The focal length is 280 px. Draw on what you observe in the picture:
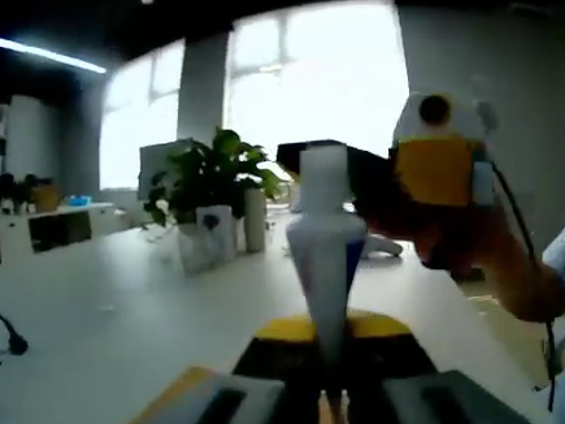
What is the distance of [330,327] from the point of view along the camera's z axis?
9.1 centimetres

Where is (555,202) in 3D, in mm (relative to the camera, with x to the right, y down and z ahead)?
(2470, -25, 1550)

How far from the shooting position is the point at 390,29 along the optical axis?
197.4 centimetres

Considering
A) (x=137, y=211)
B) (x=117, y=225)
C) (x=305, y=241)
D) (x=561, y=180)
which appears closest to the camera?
(x=305, y=241)

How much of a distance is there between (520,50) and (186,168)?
9.513ft

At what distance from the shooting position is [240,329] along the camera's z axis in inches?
13.82

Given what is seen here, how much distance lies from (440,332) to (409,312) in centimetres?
6.9

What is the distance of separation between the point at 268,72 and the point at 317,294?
272.0 centimetres

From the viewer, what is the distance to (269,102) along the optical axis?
8.065 feet

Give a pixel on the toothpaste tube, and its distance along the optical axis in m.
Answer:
[329,259], 0.090 m

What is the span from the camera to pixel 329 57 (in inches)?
87.12

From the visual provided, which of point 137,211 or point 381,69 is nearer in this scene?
point 381,69

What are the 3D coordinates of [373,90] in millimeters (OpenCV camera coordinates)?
(775, -1074, 2131)

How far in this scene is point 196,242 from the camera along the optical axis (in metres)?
0.611

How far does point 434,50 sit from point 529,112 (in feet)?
3.530

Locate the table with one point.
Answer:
(105, 321)

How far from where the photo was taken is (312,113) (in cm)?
234.1

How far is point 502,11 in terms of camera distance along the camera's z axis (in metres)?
1.430

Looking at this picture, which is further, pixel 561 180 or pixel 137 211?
pixel 137 211
